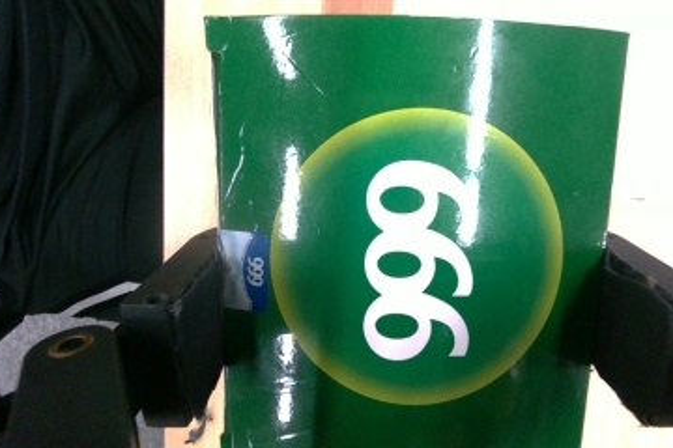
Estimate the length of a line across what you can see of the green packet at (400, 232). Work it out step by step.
True span ≈ 7.3 cm
Opposite edges: (221, 232), (604, 232)
Apparent span = 604 - 221 = 383 px
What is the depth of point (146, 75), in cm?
39.4
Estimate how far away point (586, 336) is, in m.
0.08
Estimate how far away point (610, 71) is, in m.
0.07
